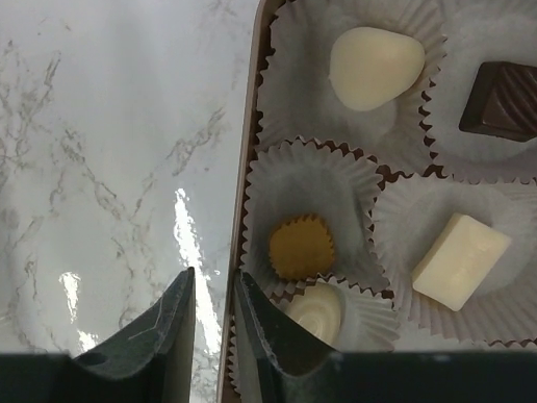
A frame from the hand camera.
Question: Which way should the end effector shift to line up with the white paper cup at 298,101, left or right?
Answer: The answer is right.

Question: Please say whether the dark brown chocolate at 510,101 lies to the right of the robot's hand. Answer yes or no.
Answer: Yes.

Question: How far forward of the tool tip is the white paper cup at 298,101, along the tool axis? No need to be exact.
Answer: 0.05 meters forward.

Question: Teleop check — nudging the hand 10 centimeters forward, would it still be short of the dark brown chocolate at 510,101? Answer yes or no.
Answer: No.

